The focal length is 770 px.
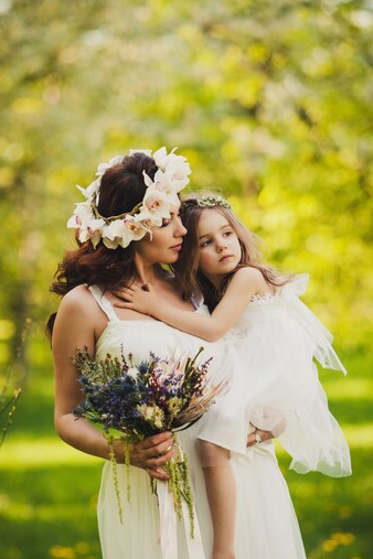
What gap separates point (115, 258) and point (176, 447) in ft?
2.75

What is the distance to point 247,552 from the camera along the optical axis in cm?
297

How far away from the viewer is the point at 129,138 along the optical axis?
39.3 ft

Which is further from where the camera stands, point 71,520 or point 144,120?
point 144,120

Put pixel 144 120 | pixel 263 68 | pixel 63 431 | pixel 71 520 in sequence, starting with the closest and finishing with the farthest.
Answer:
pixel 63 431, pixel 71 520, pixel 263 68, pixel 144 120

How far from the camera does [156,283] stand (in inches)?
130

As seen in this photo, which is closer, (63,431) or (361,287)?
(63,431)

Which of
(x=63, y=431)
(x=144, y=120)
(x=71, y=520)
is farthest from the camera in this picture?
(x=144, y=120)

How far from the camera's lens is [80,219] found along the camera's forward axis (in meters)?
3.09

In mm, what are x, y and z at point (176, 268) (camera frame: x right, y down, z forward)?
(-46, -49, 3420)

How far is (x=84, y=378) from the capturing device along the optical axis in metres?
2.51

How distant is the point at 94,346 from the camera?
296 centimetres

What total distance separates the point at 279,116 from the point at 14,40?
3452mm

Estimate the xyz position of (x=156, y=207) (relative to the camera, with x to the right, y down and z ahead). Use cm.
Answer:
(-12, -28, 299)

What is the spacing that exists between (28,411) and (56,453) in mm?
3762

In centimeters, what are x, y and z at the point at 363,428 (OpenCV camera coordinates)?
(262, 220, 1141)

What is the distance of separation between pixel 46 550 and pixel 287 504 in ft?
12.7

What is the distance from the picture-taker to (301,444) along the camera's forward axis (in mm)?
3238

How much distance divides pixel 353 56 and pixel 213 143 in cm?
437

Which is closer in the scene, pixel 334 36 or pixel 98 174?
pixel 98 174

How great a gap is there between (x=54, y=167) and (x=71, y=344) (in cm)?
997

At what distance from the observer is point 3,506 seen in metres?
7.68

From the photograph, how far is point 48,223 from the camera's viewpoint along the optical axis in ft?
42.1
